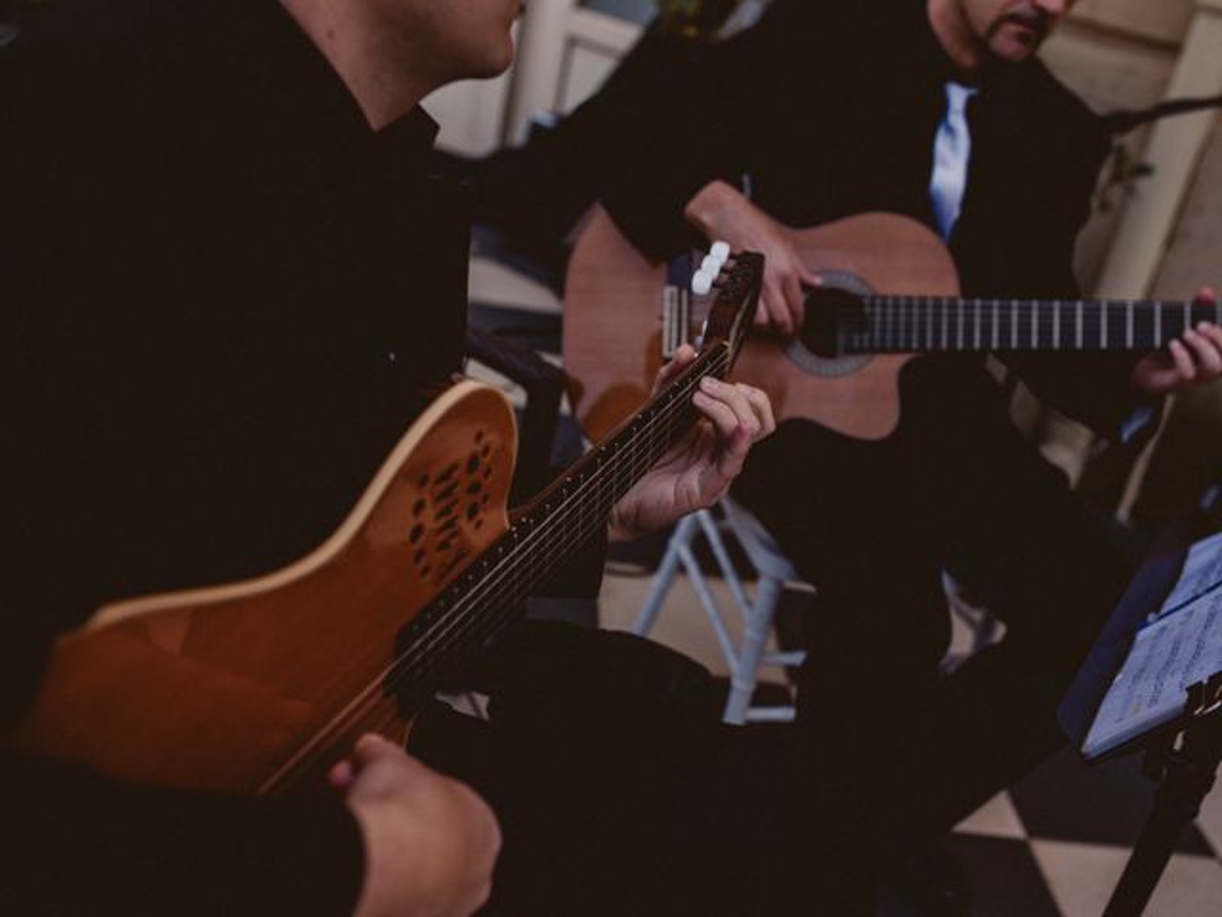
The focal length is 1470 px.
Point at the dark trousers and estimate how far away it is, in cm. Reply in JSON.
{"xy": [904, 610], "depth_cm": 188.5}
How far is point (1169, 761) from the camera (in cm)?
137.9
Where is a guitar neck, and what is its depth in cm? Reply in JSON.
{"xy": [543, 537], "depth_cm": 133.4}
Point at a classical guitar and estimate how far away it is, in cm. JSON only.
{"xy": [354, 602], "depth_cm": 115.1}
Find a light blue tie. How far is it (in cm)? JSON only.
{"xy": [951, 159], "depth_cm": 223.4}
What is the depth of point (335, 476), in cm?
120.2
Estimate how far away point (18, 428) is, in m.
1.040
